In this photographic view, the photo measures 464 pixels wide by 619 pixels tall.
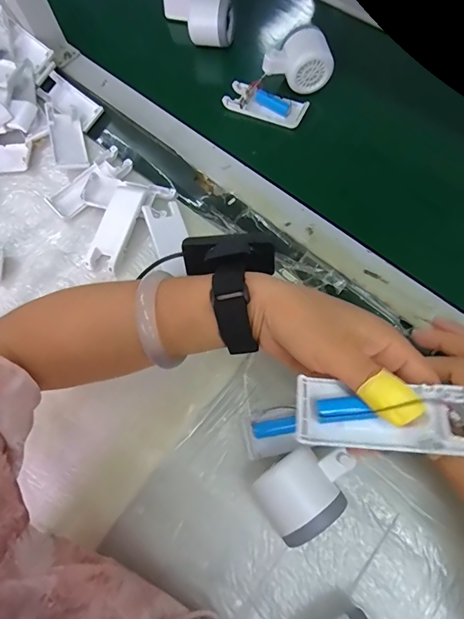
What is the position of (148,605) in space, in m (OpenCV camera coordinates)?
(-0.054, 0.191, 0.252)

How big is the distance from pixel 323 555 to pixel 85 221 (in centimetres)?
41.0

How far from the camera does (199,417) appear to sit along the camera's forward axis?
1.196 ft

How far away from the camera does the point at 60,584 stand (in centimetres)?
20.4

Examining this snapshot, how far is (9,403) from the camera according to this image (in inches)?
9.30

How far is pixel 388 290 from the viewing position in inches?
15.78

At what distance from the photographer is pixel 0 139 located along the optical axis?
49.3cm

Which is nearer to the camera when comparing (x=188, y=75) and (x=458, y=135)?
(x=458, y=135)

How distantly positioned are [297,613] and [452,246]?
0.40 meters

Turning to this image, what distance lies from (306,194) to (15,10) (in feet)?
1.50

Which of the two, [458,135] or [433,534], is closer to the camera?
[433,534]

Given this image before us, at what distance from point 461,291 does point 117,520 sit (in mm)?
426

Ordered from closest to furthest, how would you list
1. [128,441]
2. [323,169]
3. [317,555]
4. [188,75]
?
[317,555] < [128,441] < [323,169] < [188,75]

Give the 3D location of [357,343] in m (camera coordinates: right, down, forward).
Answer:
(0.076, 0.020, 0.237)

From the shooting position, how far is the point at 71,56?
1.843ft

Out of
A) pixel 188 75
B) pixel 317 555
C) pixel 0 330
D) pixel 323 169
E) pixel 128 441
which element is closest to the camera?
pixel 0 330

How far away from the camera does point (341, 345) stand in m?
0.24

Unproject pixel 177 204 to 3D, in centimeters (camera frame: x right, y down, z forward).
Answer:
(-6.1, -11.7, 43.4)

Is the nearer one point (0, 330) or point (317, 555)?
point (0, 330)

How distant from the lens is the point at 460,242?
1.495 ft

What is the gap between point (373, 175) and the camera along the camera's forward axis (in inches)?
18.80

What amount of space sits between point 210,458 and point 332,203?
0.33 m

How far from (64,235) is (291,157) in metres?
0.29
